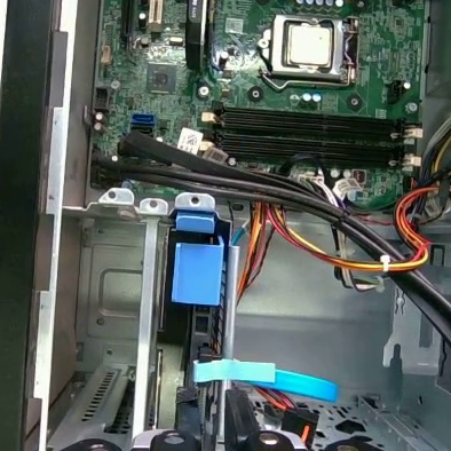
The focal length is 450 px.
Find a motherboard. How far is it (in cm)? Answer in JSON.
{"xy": [258, 58], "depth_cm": 33.9}
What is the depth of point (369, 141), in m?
0.336
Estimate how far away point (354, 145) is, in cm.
33.2
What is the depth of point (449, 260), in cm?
29.3
